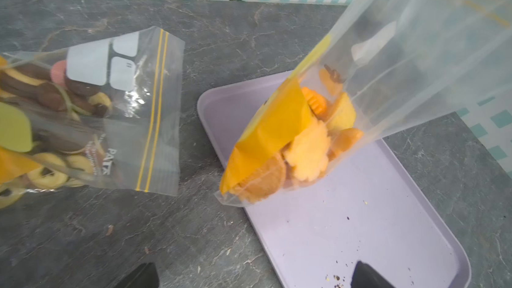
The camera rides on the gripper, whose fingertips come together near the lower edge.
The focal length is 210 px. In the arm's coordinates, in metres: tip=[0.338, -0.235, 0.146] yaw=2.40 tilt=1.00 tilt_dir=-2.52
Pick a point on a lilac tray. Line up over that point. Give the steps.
Lilac tray: at (396, 235)
Going straight down, the gripper lands at: (213, 278)
Gap right in the picture ≈ 0.251 m
Gap up in the picture ≈ 0.050 m
Picture right, in the arm's axes = (cos(yaw), sin(yaw)) = (cos(2.40), sin(2.40)) = (-0.737, 0.675)
Picture up, in the arm's axes = (-sin(yaw), cos(yaw)) = (-0.675, -0.737)
Move = gap right · picture right + gap up · picture up = 0.251 · (-0.737, 0.675) + 0.050 · (-0.675, -0.737) = (-0.219, 0.133) m
Target = tip + move = (0.338, -0.235) + (-0.219, 0.133) = (0.119, -0.102) m
Length of the move = √((-0.219)² + 0.133²) = 0.256 m
Lined up before the move (within 0.02 m)? 0.256 ≥ 0.02, so no
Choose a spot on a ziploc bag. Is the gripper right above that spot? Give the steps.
Ziploc bag: at (66, 117)
Going straight down, the gripper lands at: (213, 278)
Gap right in the picture ≈ -0.138 m
Gap up in the picture ≈ 0.109 m
Picture right, in the arm's axes = (cos(yaw), sin(yaw)) = (cos(2.40), sin(2.40)) = (-0.737, 0.675)
Picture up, in the arm's axes = (-sin(yaw), cos(yaw)) = (-0.675, -0.737)
Move = gap right · picture right + gap up · picture up = -0.138 · (-0.737, 0.675) + 0.109 · (-0.675, -0.737) = (0.028, -0.173) m
Target = tip + move = (0.338, -0.235) + (0.028, -0.173) = (0.366, -0.408) m
Length of the move = √(0.028² + (-0.173)²) = 0.175 m
Lined up (within 0.02 m)? 0.175 ≥ 0.02, so no
